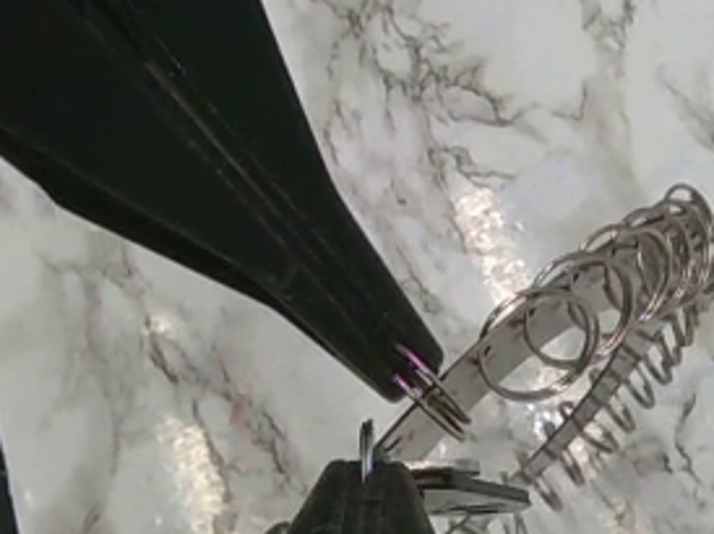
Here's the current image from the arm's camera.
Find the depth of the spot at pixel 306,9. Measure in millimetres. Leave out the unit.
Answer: 444
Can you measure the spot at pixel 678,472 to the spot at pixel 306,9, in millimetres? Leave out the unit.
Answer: 244
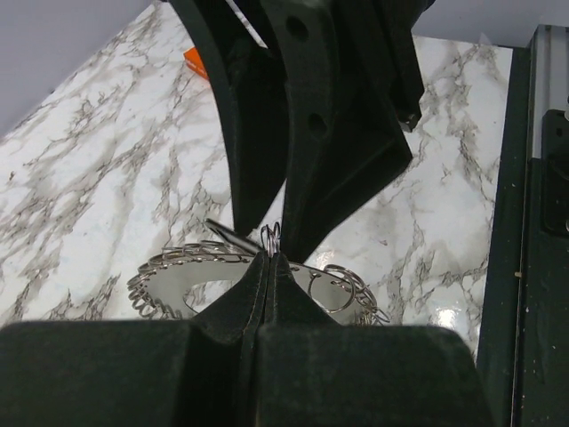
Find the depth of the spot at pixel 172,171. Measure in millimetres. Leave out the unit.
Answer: 473
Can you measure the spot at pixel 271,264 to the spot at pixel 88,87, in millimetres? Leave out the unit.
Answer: 621
